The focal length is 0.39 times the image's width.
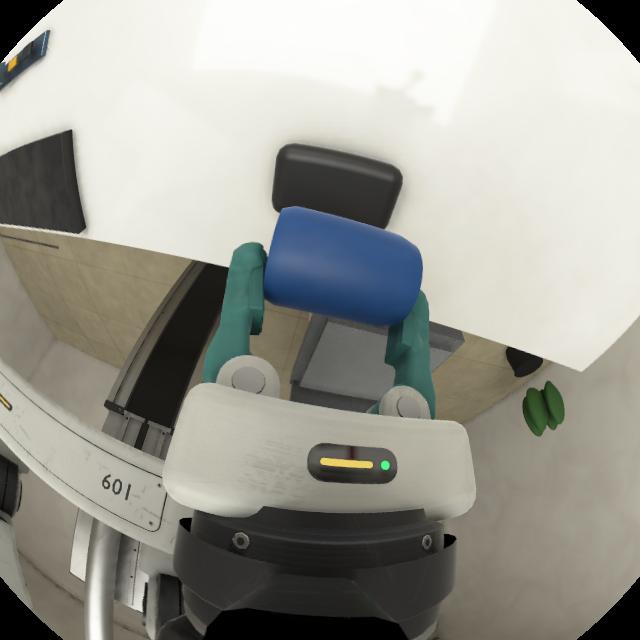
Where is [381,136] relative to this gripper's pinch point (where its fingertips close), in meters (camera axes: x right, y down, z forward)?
(0.041, -0.122, 0.029)

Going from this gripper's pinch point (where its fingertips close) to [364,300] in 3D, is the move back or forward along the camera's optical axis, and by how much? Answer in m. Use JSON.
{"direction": "back", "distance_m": 0.029}

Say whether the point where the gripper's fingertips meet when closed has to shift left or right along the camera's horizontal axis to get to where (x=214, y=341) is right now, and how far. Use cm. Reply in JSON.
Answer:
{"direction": "left", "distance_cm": 3.9}

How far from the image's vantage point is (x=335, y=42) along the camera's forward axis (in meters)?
0.095

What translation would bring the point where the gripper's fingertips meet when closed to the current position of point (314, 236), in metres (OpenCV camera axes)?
(-0.008, -0.010, -0.037)

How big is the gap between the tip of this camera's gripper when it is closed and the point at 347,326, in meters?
0.558

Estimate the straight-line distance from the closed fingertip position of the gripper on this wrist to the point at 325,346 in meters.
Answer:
0.631

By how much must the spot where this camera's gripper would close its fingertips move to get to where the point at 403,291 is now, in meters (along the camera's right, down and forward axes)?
(0.025, 0.008, -0.031)

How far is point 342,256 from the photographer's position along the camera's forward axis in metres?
0.085

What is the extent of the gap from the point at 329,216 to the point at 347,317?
42mm

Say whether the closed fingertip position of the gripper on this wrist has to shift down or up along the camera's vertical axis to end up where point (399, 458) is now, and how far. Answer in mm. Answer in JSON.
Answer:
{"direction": "down", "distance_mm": 49}

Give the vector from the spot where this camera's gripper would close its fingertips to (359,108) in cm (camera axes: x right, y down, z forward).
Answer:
(2.3, -13.8, 1.4)

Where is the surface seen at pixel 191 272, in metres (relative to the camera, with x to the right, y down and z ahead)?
(-0.374, -0.138, 0.645)

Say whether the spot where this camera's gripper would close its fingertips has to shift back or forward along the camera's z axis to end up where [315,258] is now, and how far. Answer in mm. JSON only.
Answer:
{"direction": "back", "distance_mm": 37}

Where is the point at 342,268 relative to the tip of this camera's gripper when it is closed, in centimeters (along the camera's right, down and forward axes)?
(0.1, 0.1, -3.5)

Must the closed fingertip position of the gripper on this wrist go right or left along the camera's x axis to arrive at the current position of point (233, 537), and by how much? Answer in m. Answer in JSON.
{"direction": "left", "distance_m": 0.021}

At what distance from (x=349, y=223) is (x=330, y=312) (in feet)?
0.120

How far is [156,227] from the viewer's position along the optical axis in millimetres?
219

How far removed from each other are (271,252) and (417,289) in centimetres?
5.8

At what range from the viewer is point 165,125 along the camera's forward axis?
14.0 centimetres
